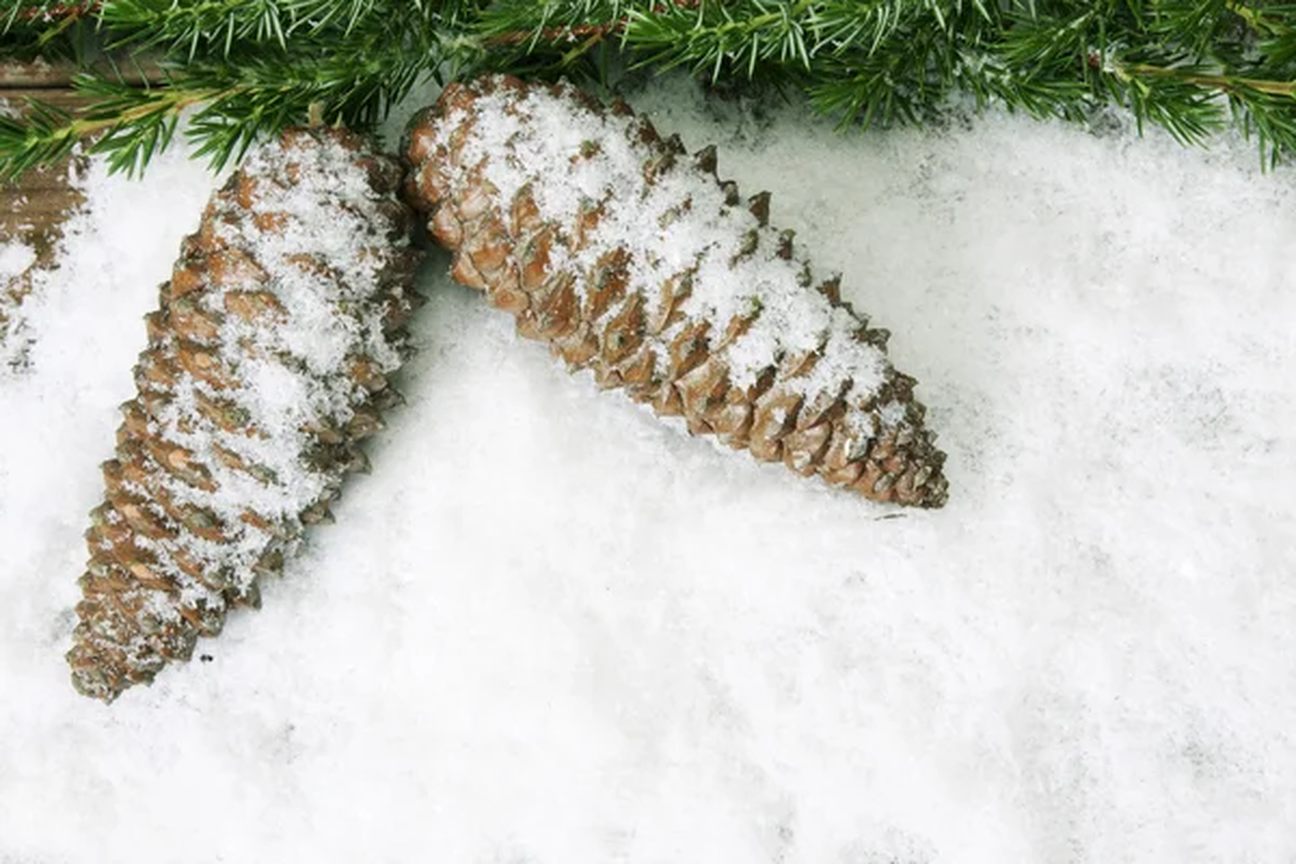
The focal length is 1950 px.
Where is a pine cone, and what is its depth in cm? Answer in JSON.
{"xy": [245, 398], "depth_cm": 40.3}
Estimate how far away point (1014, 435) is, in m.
0.444
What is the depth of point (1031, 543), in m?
0.441
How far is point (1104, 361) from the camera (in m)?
0.444
